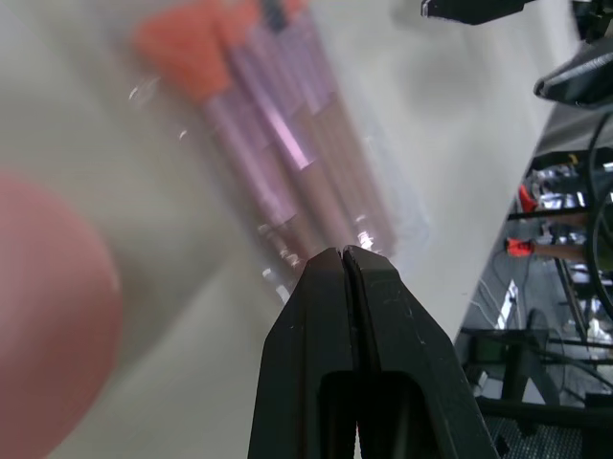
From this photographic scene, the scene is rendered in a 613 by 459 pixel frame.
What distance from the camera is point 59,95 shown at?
0.288 feet

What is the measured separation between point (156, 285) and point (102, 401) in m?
0.028

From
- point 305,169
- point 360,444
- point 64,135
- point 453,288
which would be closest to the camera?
point 360,444

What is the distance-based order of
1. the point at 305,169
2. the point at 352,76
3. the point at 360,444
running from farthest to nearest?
the point at 352,76 → the point at 305,169 → the point at 360,444

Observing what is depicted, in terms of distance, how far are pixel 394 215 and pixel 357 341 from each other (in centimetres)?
11.5

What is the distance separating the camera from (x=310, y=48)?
0.146 meters

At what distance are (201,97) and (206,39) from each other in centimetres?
1.8

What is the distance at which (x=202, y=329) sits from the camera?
0.104m

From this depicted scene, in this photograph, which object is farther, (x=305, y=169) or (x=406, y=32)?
(x=406, y=32)

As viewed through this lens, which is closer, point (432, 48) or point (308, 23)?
point (308, 23)

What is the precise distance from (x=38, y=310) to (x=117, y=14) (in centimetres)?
7.7

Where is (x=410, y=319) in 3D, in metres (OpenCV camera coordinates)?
(0.018, 0.016, 0.066)

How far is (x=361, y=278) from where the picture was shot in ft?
0.250

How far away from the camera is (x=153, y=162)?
10.0cm

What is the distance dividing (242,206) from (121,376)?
0.056 m

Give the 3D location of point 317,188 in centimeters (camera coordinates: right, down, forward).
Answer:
(0.4, -1.4, 13.9)

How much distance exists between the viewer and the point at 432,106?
0.215 meters

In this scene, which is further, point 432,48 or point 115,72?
point 432,48

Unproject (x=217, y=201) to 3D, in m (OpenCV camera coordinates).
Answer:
(-0.026, -0.008, 0.111)

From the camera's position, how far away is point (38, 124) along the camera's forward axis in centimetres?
8.4

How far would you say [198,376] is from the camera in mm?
101

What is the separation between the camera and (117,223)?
9.2cm

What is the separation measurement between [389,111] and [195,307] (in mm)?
131
